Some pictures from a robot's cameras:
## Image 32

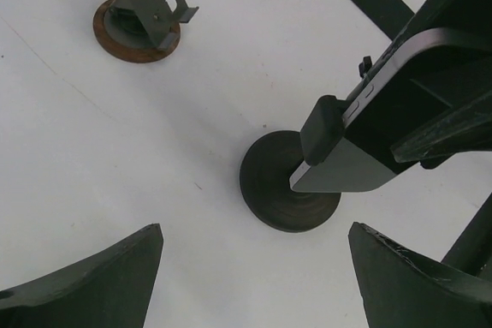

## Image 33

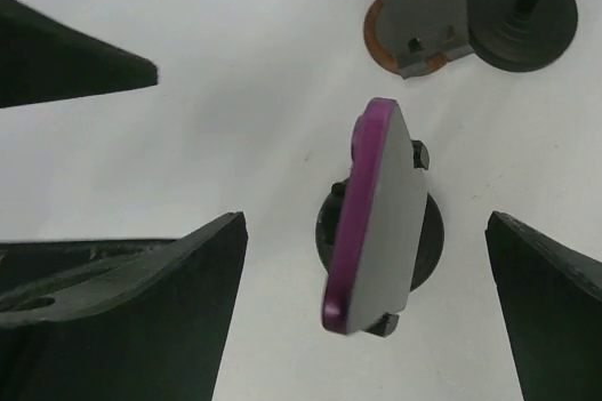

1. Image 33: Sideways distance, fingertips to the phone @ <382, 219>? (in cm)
That's 0.5 cm right.
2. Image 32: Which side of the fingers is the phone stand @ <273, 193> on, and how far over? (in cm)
Around 1.6 cm right.
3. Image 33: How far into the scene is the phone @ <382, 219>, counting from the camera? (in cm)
14.2 cm.
